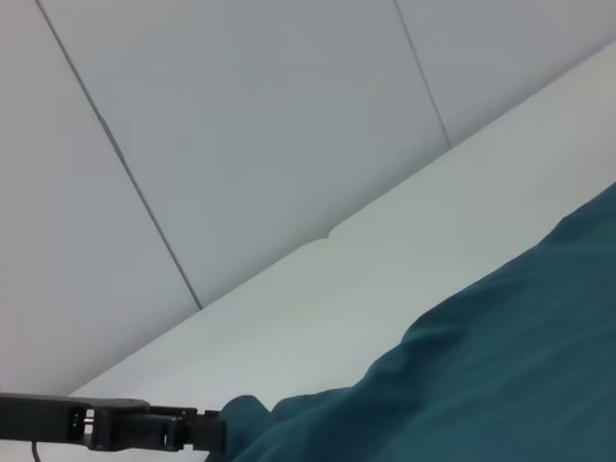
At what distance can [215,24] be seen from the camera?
2.844 feet

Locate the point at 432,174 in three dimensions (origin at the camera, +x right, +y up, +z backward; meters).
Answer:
(0.146, 0.066, -0.953)

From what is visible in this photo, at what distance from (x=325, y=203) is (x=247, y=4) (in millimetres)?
244

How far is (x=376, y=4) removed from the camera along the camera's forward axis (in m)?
0.956

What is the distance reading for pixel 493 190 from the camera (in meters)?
0.815

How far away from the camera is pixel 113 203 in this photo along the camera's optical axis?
0.840 m

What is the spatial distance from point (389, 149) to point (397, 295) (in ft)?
1.139

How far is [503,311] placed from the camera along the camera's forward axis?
56.5 cm

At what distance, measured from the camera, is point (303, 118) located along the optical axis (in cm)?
93.1

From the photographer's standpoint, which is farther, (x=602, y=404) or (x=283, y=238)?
(x=283, y=238)

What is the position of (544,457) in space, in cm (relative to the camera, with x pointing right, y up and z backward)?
(12.0, -11.5, -41.2)

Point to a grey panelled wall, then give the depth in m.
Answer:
(254, 82), 0.897 m

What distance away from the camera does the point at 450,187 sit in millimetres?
883

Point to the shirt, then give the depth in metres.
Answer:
(521, 430), 0.439 metres

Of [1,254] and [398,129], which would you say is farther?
[398,129]

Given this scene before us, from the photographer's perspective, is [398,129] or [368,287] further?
[398,129]

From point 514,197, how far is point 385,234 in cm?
13.6

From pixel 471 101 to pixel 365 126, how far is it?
0.532 ft

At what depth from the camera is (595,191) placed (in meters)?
0.702
